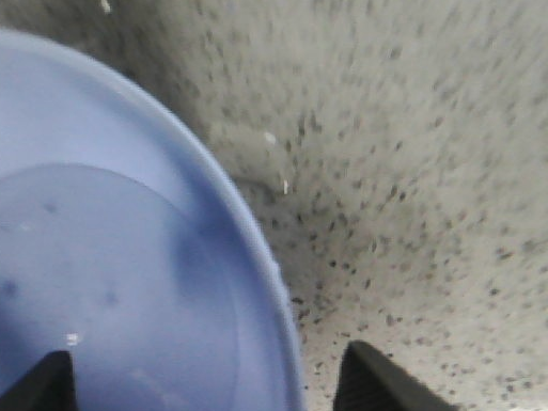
How far are the pincers' tips from the light blue bowl at (x=48, y=214) (cm)?
=> 8.2 cm
